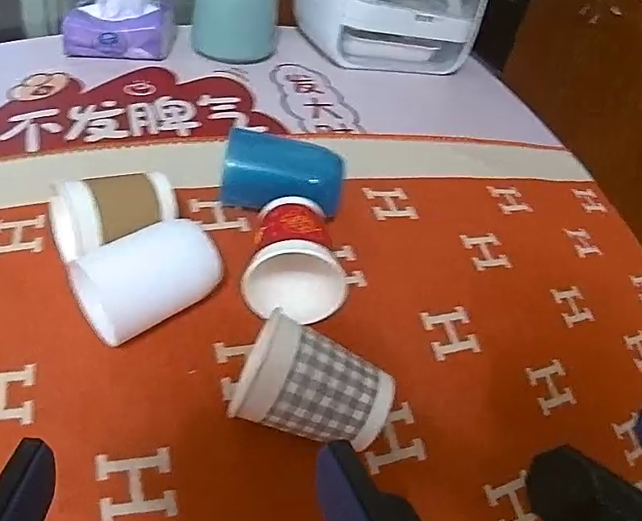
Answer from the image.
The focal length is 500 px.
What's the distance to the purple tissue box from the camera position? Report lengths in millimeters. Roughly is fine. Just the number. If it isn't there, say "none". 554
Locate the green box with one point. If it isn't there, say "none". none
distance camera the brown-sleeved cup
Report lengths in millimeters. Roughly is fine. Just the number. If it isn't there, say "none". 331
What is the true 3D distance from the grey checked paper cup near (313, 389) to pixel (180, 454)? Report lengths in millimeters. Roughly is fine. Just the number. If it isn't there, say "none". 96
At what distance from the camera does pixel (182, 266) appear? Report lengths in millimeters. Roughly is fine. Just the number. 326
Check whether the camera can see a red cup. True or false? True.
